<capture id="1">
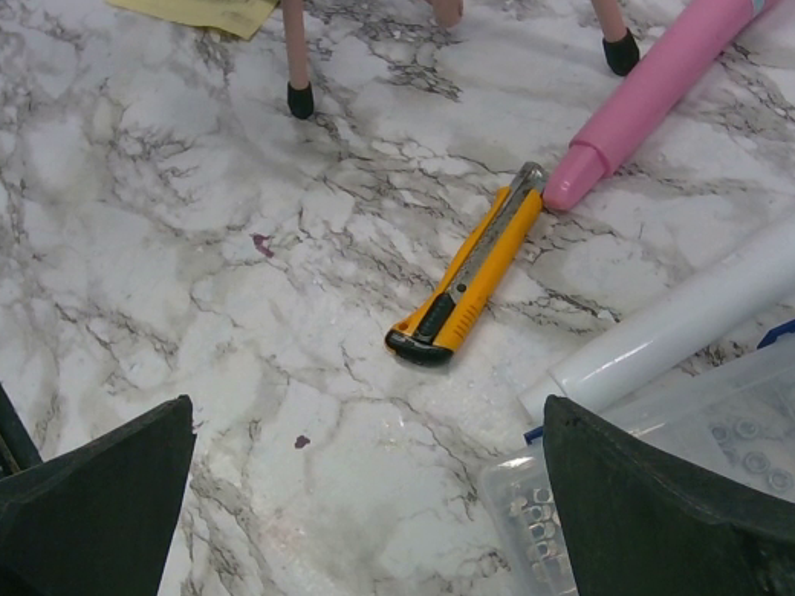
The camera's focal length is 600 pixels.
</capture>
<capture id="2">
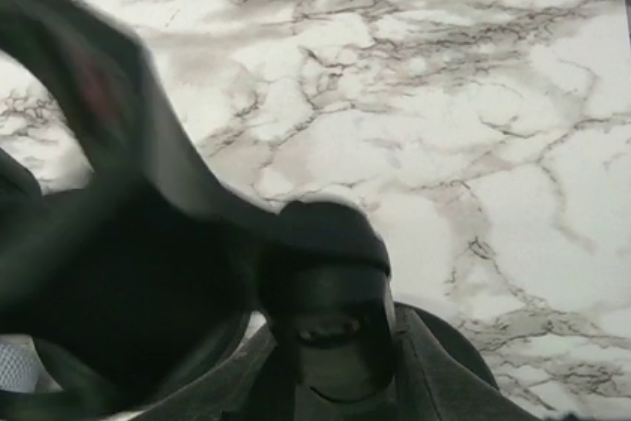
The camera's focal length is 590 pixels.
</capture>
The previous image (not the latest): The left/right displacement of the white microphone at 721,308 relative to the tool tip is 16.6 centimetres to the right.
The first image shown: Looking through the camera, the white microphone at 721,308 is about 28.5 centimetres away.
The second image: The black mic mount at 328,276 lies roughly 5.8 centimetres from the fingertips.
